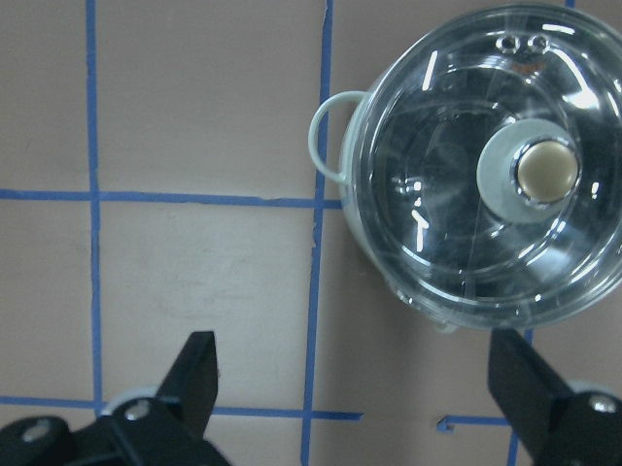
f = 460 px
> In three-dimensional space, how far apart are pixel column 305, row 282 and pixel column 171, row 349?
I'd say 16.8 centimeters.
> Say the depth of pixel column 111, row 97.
The depth is 46.5 centimeters.
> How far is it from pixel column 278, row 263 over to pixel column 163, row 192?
Around 14.2 centimeters.
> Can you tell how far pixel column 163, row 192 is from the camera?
Approximately 47.9 centimeters.
